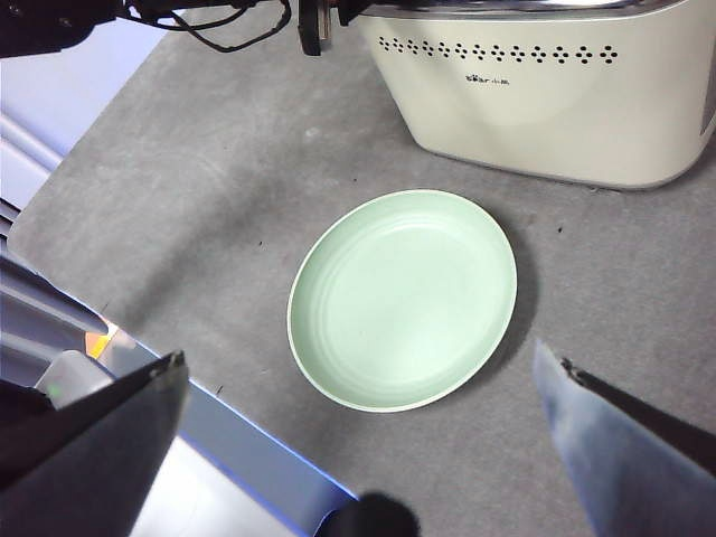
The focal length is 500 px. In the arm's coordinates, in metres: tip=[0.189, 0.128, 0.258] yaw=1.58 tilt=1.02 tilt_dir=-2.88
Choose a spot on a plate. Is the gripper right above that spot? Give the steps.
Plate: pixel (403, 297)
Going straight down, the gripper lands at: (506, 512)
Gap right in the image ≈ -0.059 m
Gap up in the image ≈ 0.167 m
Image right, in the arm's axes = (cos(yaw), sin(yaw)) = (cos(1.58), sin(1.58)) = (-0.009, 1.000)
Image up, in the arm's axes = (-sin(yaw), cos(yaw)) = (-1.000, -0.009)
Move = gap right × image right + gap up × image up = -0.059 × (-0.009, 1.000) + 0.167 × (-1.000, -0.009) = (-0.166, -0.061) m
New position = tip + move = (0.189, 0.128) + (-0.166, -0.061) = (0.023, 0.067) m
Length of the move = √((-0.166)² + (-0.061)²) = 0.177 m
Lined up (within 0.02 m)? 0.177 ≥ 0.02, so no
